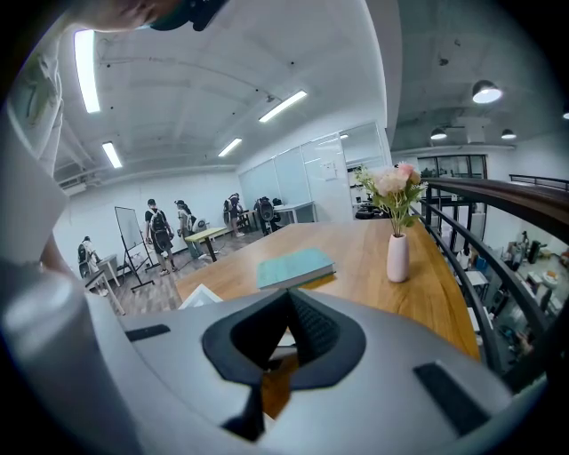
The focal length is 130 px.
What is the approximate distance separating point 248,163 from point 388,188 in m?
5.37

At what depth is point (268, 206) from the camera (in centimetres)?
337.8

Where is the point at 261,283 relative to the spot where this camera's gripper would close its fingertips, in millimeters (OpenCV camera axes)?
(-72, 124, 272)

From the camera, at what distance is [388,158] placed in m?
2.22

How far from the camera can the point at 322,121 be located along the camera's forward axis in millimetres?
2811

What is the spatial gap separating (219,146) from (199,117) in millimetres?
1701

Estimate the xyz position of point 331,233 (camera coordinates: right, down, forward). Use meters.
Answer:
(0.252, 0.052, 0.758)

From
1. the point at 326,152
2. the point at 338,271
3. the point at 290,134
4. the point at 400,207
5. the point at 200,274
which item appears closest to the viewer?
the point at 400,207

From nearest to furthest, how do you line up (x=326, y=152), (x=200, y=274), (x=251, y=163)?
(x=200, y=274) < (x=326, y=152) < (x=251, y=163)

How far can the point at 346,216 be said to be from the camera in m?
3.25

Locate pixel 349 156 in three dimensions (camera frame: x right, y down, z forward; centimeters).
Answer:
(192.6, -210.7, 369.3)

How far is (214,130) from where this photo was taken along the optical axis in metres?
3.27

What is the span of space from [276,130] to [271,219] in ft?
9.23

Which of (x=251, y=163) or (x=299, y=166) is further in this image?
(x=251, y=163)

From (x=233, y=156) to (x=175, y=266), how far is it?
453.3cm

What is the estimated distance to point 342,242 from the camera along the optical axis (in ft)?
2.00

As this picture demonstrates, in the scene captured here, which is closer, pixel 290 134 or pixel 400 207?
pixel 400 207

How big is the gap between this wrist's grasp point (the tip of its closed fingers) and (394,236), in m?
0.32

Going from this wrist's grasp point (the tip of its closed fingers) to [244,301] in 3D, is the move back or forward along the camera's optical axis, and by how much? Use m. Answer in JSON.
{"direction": "back", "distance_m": 0.026}

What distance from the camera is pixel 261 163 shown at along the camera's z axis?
435.3cm

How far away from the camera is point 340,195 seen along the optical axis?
10.470 ft

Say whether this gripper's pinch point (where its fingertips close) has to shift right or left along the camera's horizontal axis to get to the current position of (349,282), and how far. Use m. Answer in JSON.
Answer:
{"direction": "right", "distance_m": 0.182}

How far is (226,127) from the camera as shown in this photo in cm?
331.1

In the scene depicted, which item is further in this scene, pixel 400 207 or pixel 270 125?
pixel 270 125

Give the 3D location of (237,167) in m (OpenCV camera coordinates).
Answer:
(-2.125, -2.415, 5.225)

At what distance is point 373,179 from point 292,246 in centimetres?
50.5

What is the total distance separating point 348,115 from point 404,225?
3455 mm
